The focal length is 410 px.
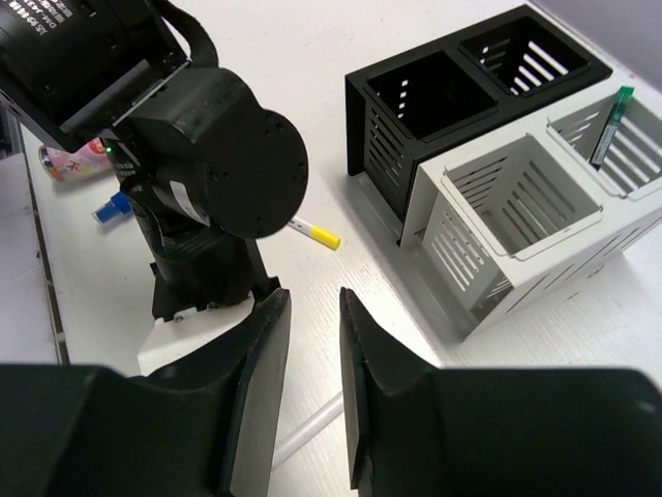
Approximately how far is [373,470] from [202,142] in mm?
125

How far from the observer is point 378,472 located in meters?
0.066

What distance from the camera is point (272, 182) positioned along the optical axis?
0.176m

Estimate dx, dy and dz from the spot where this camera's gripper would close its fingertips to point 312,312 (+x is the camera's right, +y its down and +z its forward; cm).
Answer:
(-1.1, 3.7, 22.7)

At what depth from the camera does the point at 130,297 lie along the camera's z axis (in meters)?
0.392

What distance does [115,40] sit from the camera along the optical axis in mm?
177

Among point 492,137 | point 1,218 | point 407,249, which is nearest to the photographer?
point 492,137

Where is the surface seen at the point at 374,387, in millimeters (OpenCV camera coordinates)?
(7, 22, 66)

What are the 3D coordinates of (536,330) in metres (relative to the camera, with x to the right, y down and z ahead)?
(0.182, 0.068, 0.358)

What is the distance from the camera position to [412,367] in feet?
0.263

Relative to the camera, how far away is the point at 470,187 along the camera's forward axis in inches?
12.82

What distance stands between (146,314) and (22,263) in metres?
0.154

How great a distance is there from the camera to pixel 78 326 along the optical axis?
0.381 metres

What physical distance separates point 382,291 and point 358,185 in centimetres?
12.5

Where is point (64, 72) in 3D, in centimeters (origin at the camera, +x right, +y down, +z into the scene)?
(-11.2, -7.6, 16.8)

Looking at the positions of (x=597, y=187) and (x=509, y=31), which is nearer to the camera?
(x=597, y=187)

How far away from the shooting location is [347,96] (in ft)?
1.154

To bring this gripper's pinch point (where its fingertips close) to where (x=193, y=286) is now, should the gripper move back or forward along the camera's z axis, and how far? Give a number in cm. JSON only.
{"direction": "forward", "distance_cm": 9.6}

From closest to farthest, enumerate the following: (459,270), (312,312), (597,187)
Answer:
(597,187) < (459,270) < (312,312)

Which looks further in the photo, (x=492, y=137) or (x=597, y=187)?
(x=492, y=137)

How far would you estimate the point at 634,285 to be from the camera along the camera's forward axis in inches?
14.70

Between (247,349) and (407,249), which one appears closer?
(247,349)

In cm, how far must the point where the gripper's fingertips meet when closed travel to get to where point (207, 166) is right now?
6.5

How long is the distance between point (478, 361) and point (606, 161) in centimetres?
20.5

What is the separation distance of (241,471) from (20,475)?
2.10 inches

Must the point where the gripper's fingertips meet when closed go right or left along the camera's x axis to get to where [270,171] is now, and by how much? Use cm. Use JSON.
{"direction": "left", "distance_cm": 2.0}

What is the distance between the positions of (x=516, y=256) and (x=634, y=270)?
0.707ft
